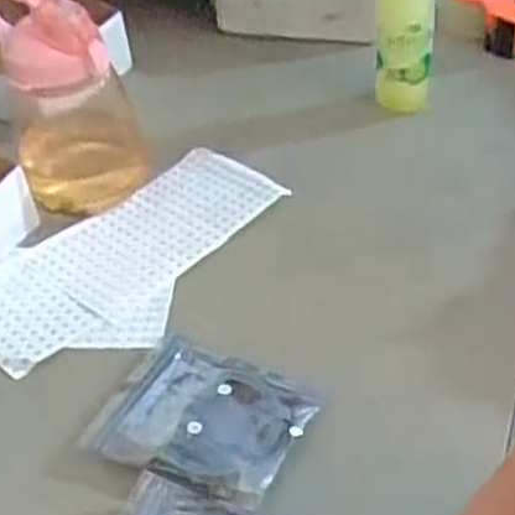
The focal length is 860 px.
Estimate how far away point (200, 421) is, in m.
0.654
